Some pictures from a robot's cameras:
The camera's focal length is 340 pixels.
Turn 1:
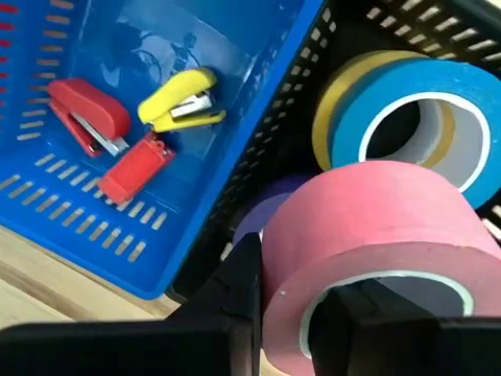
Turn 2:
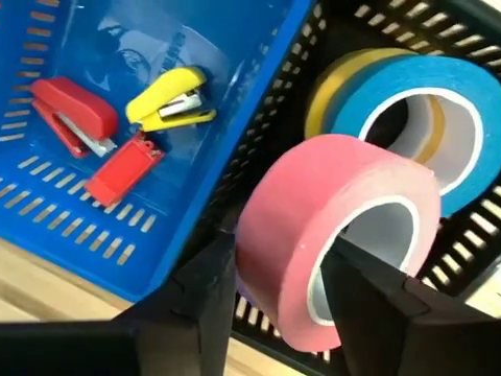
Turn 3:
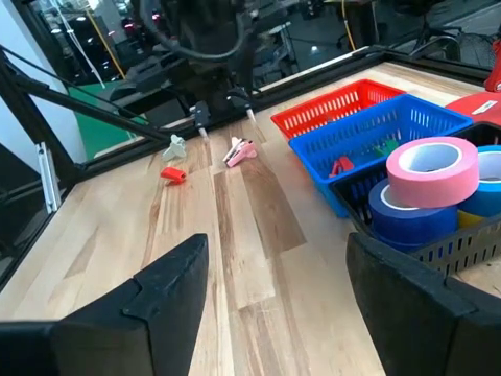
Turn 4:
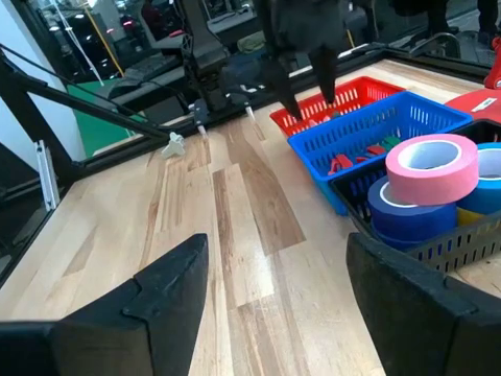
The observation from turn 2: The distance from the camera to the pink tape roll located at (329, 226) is 3 inches.
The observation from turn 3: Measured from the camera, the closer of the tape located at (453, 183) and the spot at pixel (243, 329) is the tape located at (453, 183).
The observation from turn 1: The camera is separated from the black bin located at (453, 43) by 5 inches.
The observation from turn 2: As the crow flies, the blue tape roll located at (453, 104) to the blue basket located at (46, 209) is 7 inches.
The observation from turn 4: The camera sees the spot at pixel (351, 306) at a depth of 10 inches.
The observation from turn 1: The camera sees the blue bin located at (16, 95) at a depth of 6 inches.
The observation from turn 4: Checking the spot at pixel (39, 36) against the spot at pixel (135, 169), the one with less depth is the spot at pixel (135, 169).
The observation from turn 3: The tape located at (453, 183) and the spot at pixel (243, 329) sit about 8 inches from each other.
